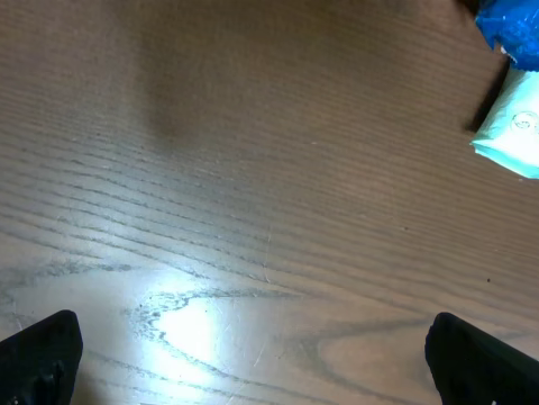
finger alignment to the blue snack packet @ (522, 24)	Right: 0.133 meters / up: 0.073 meters
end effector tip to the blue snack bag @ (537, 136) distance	0.214 meters
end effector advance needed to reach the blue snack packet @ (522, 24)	0.126 meters
